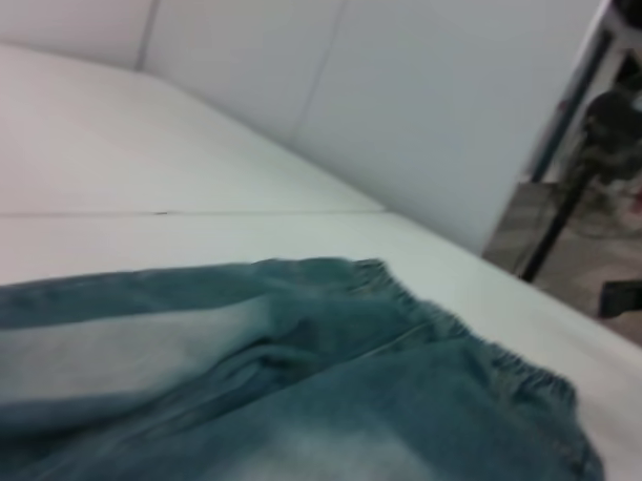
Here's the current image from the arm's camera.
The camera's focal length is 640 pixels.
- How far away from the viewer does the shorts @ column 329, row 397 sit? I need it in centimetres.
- 39.4 centimetres
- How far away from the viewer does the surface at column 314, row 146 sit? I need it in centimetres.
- 114.1 centimetres
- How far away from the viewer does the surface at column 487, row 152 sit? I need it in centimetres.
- 98.7 centimetres
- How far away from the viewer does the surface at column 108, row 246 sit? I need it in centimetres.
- 50.9 centimetres
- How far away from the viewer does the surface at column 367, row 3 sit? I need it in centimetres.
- 106.8 centimetres
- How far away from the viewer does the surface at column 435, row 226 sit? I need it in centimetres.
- 103.8 centimetres
